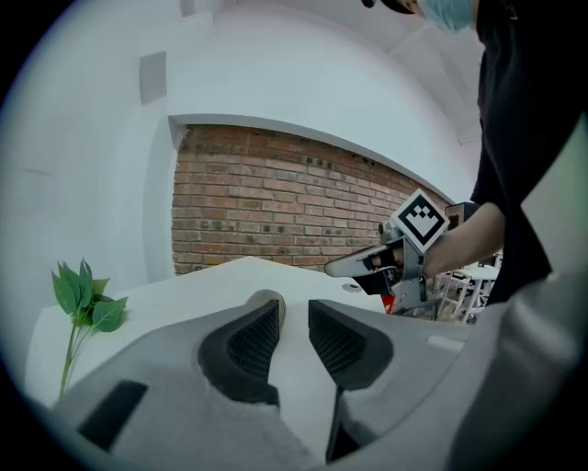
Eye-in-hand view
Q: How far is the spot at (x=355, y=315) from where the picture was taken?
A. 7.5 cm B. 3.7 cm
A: A. 7.5 cm
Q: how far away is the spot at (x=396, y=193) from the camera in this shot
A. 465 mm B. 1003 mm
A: B. 1003 mm
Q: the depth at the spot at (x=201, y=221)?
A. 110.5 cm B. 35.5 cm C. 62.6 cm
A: C. 62.6 cm
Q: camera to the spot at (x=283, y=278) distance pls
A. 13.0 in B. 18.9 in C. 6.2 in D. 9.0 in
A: B. 18.9 in
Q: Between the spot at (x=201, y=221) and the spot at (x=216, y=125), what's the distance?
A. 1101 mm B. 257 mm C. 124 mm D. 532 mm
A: D. 532 mm
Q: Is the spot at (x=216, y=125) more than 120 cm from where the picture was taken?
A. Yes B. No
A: B. No
